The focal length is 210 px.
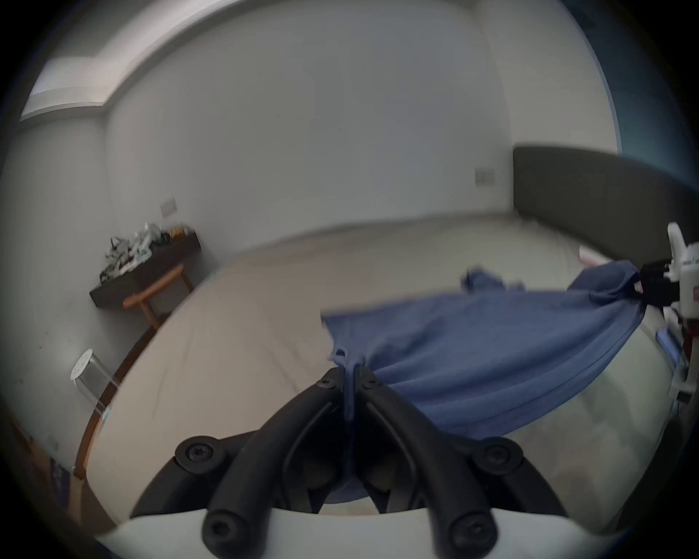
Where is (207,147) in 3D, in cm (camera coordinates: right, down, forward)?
(-86.2, -80.9, 88.5)

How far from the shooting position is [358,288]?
2.008 feet

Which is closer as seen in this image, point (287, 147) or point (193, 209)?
point (287, 147)

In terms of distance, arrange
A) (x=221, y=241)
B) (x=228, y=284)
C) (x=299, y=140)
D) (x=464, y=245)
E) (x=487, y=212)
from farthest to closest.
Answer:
(x=221, y=241)
(x=487, y=212)
(x=299, y=140)
(x=228, y=284)
(x=464, y=245)

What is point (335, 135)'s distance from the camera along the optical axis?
943mm

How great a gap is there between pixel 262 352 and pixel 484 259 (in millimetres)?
744

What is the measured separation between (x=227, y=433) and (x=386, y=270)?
621 millimetres

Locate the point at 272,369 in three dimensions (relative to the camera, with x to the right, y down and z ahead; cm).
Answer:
(-16.7, 19.4, 40.1)

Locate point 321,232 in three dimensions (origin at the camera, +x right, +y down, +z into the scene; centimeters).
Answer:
(-16.4, -27.7, 116.1)

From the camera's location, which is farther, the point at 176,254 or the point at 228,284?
the point at 176,254

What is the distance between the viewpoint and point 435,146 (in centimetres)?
97.6

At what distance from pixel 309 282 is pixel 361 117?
0.934 metres

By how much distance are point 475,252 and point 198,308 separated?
1.102 meters

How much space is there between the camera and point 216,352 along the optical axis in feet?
1.531

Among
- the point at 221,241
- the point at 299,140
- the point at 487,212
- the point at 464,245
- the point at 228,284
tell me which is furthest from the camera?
the point at 221,241

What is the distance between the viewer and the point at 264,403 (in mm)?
330

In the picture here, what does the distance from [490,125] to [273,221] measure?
1.544 metres

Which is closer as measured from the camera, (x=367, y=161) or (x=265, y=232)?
(x=367, y=161)

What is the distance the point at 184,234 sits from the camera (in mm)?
1088

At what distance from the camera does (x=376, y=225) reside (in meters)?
1.079

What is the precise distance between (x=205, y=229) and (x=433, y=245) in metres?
1.385

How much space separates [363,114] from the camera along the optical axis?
0.884 m

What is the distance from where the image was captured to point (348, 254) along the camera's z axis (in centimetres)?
83.1
